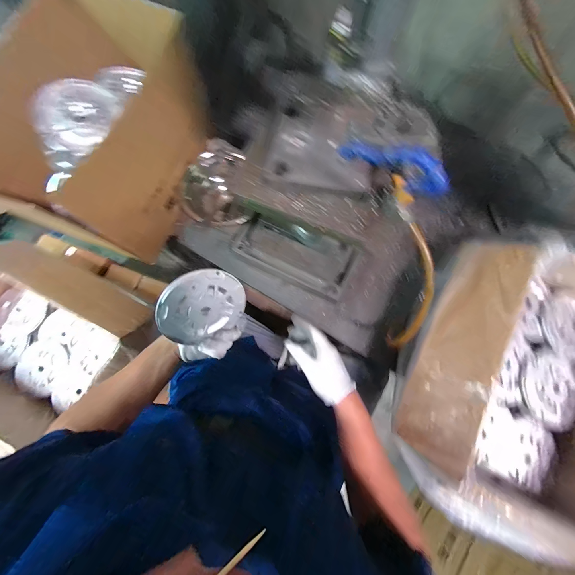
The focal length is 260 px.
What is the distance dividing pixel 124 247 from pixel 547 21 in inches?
53.25

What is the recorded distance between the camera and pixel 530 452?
496 millimetres

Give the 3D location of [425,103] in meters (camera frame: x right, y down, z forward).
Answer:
(0.498, -0.664, 0.927)

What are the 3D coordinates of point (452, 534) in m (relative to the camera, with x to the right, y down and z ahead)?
(0.528, 0.790, 0.820)

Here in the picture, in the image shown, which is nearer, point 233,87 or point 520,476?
point 520,476

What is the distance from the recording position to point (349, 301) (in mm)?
694

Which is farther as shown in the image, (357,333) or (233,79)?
(233,79)

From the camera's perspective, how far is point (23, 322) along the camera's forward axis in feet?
2.26

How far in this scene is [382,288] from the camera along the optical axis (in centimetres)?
69.7

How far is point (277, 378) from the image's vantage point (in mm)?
565

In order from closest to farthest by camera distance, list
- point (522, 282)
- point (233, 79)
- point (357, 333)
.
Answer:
point (522, 282), point (357, 333), point (233, 79)

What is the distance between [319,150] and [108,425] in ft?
1.71

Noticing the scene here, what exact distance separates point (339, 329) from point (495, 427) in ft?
1.15

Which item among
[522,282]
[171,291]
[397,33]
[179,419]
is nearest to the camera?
[179,419]

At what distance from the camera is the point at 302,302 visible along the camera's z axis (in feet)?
2.22

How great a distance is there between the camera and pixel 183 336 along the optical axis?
16.38 inches

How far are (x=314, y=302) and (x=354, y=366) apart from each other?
0.682ft

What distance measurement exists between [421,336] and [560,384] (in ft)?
0.92

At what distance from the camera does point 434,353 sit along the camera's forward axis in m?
0.48

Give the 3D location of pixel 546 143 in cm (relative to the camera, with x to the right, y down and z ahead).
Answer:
(75.4, -41.8, 74.8)

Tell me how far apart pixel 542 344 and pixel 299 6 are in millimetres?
1001

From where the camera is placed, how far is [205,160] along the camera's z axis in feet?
2.23

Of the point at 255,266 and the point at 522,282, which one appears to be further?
the point at 255,266
